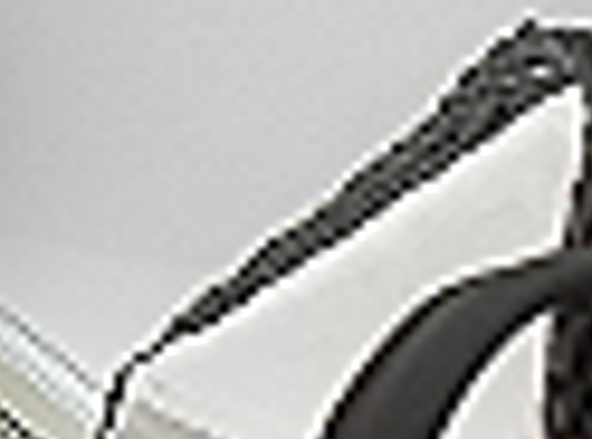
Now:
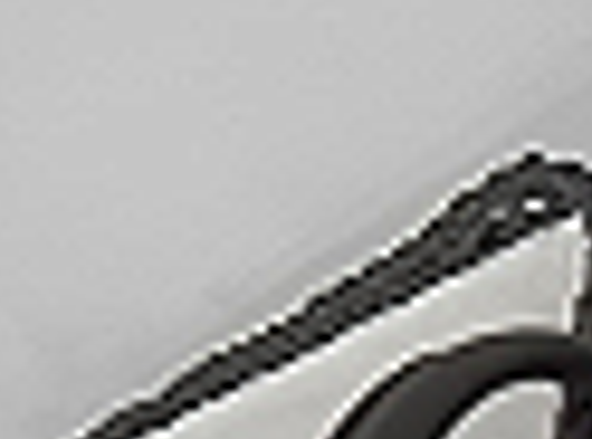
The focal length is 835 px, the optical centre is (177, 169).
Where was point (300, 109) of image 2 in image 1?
out of view
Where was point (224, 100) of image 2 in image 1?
out of view
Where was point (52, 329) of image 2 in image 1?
[365, 62]
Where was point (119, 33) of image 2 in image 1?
out of view
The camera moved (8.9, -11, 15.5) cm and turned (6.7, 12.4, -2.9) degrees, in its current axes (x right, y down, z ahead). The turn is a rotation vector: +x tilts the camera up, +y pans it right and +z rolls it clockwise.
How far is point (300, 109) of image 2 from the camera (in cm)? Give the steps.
Match in image 1: out of view, so can't triangulate
Depth by eye ~ 37.5 cm
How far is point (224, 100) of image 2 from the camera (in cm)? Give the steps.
Match in image 1: out of view, so can't triangulate
Depth by eye ~ 39.0 cm
